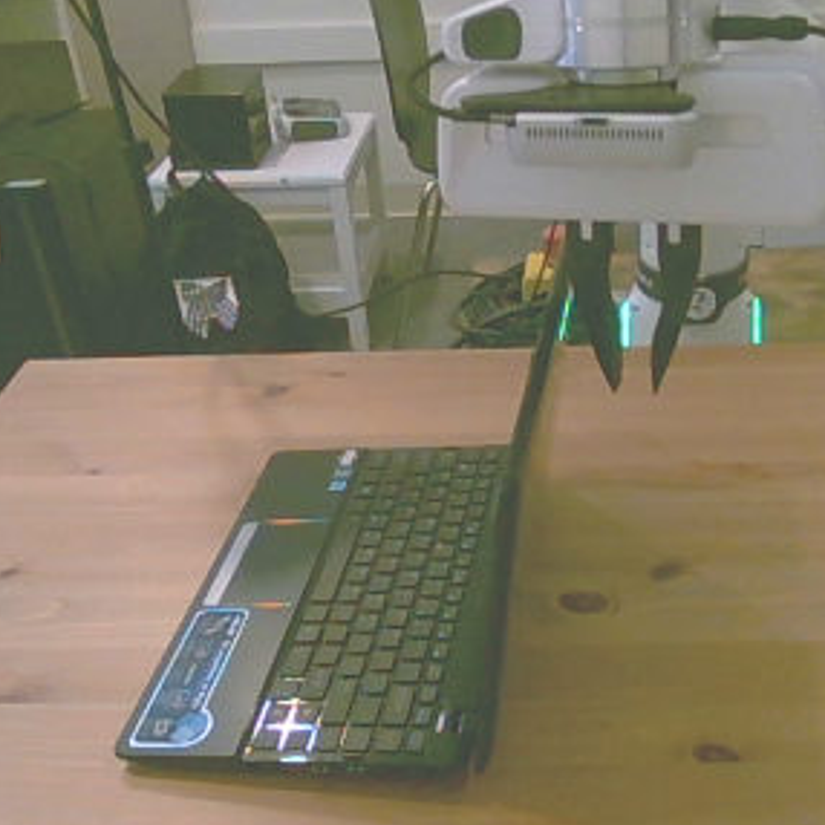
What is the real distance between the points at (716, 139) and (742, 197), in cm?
3.0
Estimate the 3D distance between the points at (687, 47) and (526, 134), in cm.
9.4
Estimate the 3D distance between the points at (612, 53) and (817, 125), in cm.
10.0
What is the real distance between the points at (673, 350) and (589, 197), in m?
0.094
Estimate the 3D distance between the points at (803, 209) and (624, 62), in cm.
11.1
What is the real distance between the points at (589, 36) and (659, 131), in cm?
6.1
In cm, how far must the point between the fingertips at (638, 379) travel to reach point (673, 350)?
3.4
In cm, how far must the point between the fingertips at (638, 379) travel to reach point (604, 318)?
4.4
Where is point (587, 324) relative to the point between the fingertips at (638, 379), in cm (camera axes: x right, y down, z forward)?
-3.0, -2.9, -1.9
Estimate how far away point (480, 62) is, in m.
0.540
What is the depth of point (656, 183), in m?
0.556
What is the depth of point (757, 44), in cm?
52.7
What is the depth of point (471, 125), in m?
0.569
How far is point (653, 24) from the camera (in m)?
0.502
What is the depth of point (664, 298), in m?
0.590
